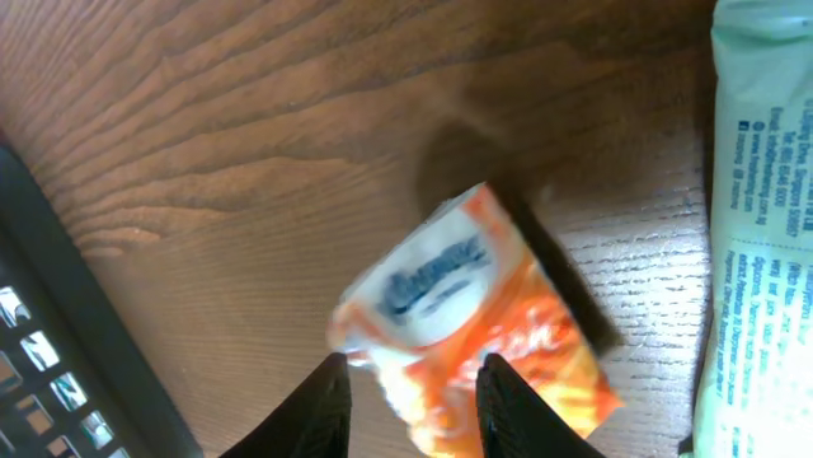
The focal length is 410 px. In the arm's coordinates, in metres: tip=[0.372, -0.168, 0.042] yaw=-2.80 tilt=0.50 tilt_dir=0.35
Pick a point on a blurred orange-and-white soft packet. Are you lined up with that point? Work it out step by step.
Blurred orange-and-white soft packet: pixel (473, 319)
Going straight down, the gripper lands at: (439, 331)
Error right in the picture ≈ 0.007 m
Error up in the picture ≈ 0.003 m
Picture right, in the arm's axes = (cos(yaw), sin(yaw)) = (cos(-2.80), sin(-2.80)) = (-0.942, -0.335)
Picture up, in the arm's axes = (-sin(yaw), cos(yaw)) = (0.335, -0.942)
Move = error right · picture right + error up · picture up = 0.007 · (-0.942, -0.335) + 0.003 · (0.335, -0.942) = (-0.006, -0.005) m
Goal = tip + move = (0.372, -0.168) + (-0.006, -0.005) = (0.366, -0.173) m
Length of the move = √((-0.006)² + (-0.005)²) = 0.008 m
Lined up (within 0.02 m)? 0.008 < 0.02, so yes
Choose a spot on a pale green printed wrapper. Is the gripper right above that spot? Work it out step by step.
Pale green printed wrapper: pixel (762, 229)
Going straight down, the gripper lands at: (439, 331)
Error right in the picture ≈ 0.058 m
Error up in the picture ≈ 0.041 m
Picture right, in the arm's axes = (cos(yaw), sin(yaw)) = (cos(-2.80), sin(-2.80)) = (-0.942, -0.335)
Picture up, in the arm's axes = (-sin(yaw), cos(yaw)) = (0.335, -0.942)
Move = error right · picture right + error up · picture up = 0.058 · (-0.942, -0.335) + 0.041 · (0.335, -0.942) = (-0.041, -0.058) m
Goal = tip + move = (0.372, -0.168) + (-0.041, -0.058) = (0.331, -0.226) m
Length of the move = √((-0.041)² + (-0.058)²) = 0.071 m
Lined up (within 0.02 m)? 0.071 ≥ 0.02, so no
